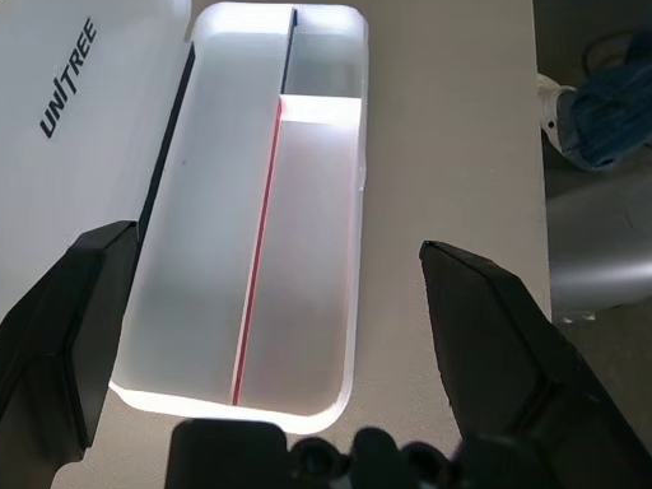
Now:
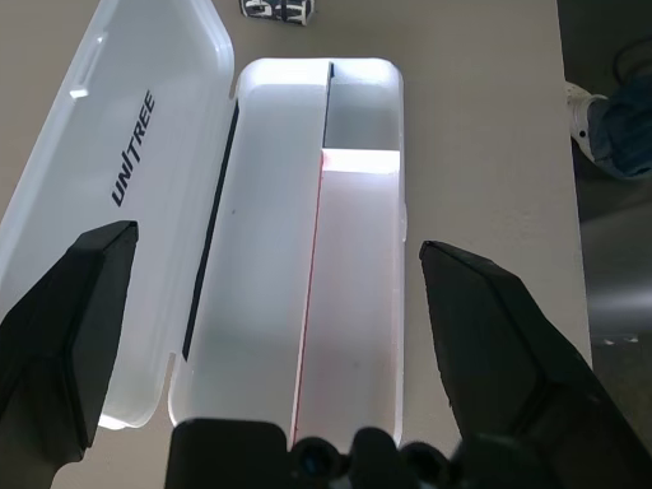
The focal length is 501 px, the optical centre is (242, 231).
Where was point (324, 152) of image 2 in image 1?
[282, 99]
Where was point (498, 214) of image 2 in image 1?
[463, 168]
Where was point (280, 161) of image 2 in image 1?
[236, 109]
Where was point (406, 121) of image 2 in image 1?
[371, 72]
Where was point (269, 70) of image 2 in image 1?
[229, 16]
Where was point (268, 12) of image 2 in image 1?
out of view
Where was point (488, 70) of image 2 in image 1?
[458, 23]
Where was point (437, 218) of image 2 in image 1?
[399, 171]
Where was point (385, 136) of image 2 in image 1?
[348, 87]
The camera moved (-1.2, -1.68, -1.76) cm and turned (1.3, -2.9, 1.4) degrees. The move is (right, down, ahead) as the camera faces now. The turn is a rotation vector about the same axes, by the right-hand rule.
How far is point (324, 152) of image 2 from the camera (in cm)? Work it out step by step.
Match in image 1: (282, 99)
Lens distortion: small
Without the rotation = (282, 99) rotated by (-1.3, 2.9, -1.4) degrees = (304, 109)
Shift in y = 109 - 152 = -43 px
Pixels from centre = 109 - 231 = -122 px
Depth = (focal length · move down - pixels from centre · move ahead) / shift = (501 · (-1.68) - (-122) · (-1.76)) / (-43) = (-841.68 - 214.72) / (-43) = -1056.4 / (-43) = 24.6 cm
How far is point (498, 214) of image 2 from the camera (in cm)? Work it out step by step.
Match in image 1: (463, 168)
Lens distortion: small
Without the rotation = (463, 168) rotated by (-1.3, 2.9, -1.4) degrees = (492, 172)
Shift in y = 172 - 214 = -42 px
Pixels from centre = 172 - 231 = -59 px
Depth = (focal length · move down - pixels from centre · move ahead) / shift = (501 · (-1.68) - (-59) · (-1.76)) / (-42) = (-841.68 - 103.84) / (-42) = -945.52 / (-42) = 22.5 cm
